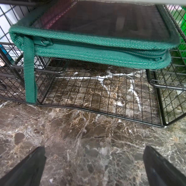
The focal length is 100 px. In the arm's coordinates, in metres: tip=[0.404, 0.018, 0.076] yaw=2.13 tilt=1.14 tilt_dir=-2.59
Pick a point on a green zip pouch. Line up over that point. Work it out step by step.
Green zip pouch: pixel (93, 48)
Spot straight below the gripper: (92, 161)
Offset right in the picture ≈ -0.001 m
Offset up in the picture ≈ 0.088 m
Picture right, in the arm's axes = (cos(yaw), sin(yaw)) = (cos(2.13), sin(2.13)) = (-0.531, 0.848)
Picture up, in the arm's axes = (-sin(yaw), cos(yaw)) = (-0.848, -0.531)
Move = offset right × picture right + offset up × picture up = -0.001 × (-0.531, 0.848) + 0.088 × (-0.848, -0.531) = (-0.074, -0.048) m
Target = tip + move = (0.404, 0.018) + (-0.074, -0.048) = (0.330, -0.030) m
Distance to move = √((-0.074)² + (-0.048)²) = 0.088 m
Lined up before moving (within 0.02 m)? 0.088 ≥ 0.02, so no
